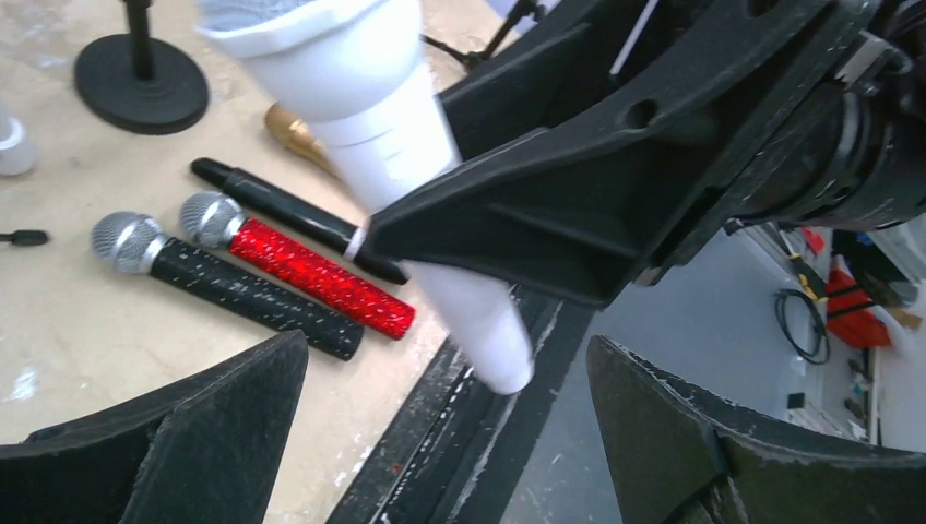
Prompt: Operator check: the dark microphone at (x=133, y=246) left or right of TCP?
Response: Left

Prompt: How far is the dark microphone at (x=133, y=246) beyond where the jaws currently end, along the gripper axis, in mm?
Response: ~178 mm

